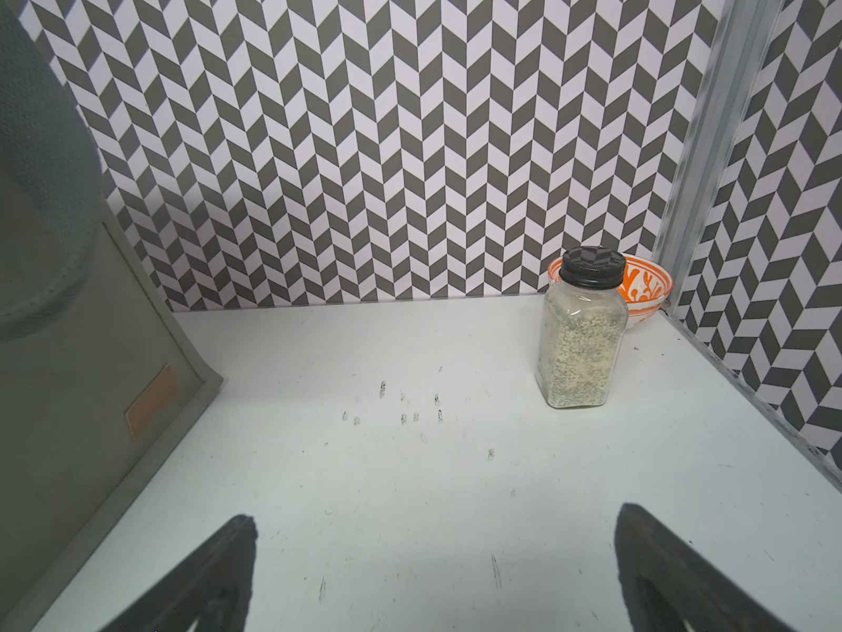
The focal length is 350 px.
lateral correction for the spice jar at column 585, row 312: right
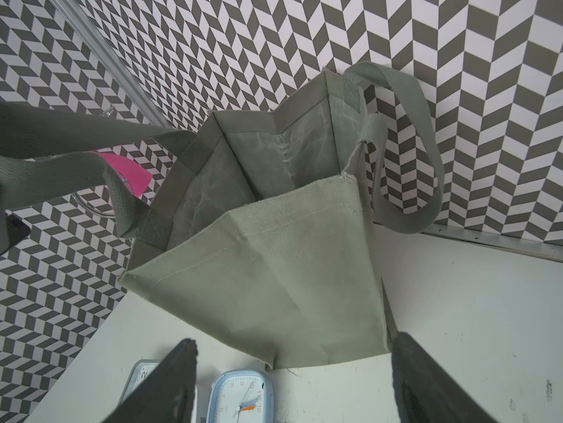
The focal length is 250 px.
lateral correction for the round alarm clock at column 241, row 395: left
